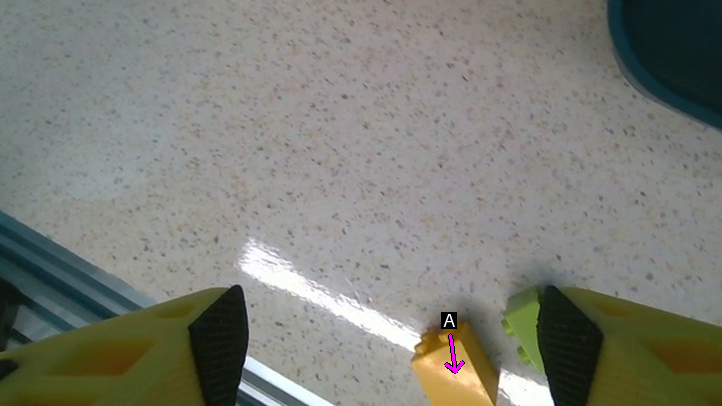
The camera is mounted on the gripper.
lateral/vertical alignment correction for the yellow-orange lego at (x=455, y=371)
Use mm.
Right by 35 mm; down by 148 mm.

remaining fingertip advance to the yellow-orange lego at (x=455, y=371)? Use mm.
98 mm.

